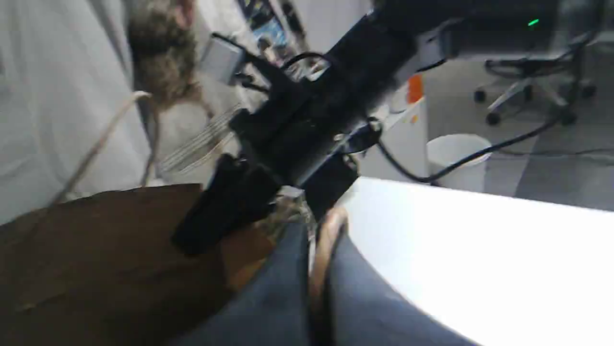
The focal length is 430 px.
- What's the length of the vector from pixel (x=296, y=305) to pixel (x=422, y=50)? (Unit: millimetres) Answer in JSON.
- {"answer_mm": 261}
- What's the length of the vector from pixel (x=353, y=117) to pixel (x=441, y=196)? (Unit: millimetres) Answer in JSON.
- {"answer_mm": 503}
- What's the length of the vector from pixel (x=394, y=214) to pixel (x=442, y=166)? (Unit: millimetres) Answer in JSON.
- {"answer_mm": 1143}
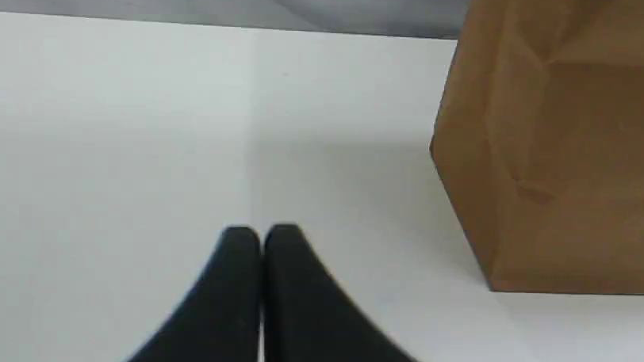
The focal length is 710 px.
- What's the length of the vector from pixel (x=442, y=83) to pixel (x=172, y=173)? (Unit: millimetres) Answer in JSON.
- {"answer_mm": 257}
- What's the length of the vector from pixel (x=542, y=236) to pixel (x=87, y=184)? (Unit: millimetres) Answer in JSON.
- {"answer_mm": 260}
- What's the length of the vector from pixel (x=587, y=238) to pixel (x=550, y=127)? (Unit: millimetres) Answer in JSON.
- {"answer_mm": 74}
